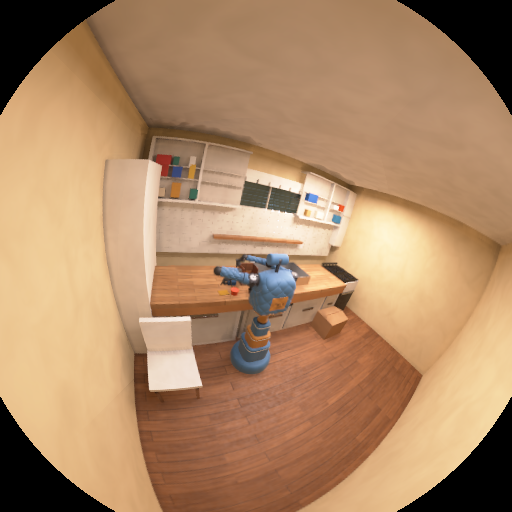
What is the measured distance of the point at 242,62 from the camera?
1.809 feet

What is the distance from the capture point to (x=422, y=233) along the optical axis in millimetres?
2368

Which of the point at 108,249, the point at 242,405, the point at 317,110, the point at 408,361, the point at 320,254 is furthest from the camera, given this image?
the point at 320,254

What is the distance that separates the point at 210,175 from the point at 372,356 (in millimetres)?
4378

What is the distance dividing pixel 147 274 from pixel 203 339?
50.91 inches

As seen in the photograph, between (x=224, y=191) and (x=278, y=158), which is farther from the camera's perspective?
(x=278, y=158)

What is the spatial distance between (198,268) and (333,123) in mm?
2506

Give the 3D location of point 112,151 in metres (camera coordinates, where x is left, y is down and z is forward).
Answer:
(1.236, -0.900, 0.962)

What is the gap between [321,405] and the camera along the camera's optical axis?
5.377ft

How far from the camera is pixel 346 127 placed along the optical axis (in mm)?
1098

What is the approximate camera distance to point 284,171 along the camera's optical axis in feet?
10.397

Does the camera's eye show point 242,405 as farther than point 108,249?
Yes

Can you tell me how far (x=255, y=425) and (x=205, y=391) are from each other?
734 mm

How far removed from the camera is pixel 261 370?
2.035m

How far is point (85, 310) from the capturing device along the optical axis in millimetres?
743

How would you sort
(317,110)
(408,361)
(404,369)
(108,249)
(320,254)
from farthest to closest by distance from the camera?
(320,254)
(408,361)
(404,369)
(108,249)
(317,110)

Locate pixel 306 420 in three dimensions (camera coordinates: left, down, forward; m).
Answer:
(-0.624, 2.032, 1.431)

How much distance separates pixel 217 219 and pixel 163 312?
1.779 metres

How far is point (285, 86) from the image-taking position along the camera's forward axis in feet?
2.496

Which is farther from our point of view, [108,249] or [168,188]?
[168,188]

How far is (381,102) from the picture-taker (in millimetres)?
552

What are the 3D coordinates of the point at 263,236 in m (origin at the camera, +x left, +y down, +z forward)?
(-0.148, -0.386, 3.462)

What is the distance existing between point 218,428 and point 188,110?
11.371ft
